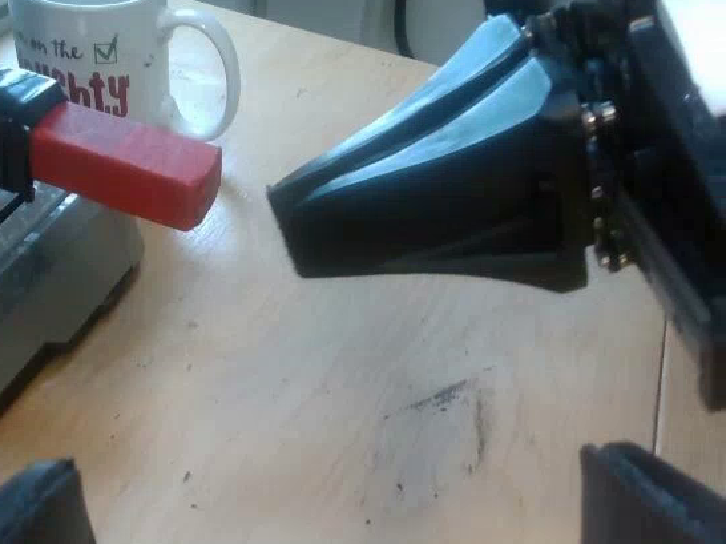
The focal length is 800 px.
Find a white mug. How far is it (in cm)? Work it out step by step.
Position in the image: (128, 52)
Edge pixels: (11, 16), (240, 77)
Size in pixels = sqrt((240 - 11)**2 + (77 - 16)**2) = 237 px
Physical size ~ 11.8 cm
Distance from the camera = focal length * physical size / size in pixels = 800 * 11.8 / 237 = 39.8 cm
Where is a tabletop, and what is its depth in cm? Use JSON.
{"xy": [314, 385], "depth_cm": 35.7}
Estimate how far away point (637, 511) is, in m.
0.10
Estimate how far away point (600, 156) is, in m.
0.17
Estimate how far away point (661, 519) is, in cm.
9.4
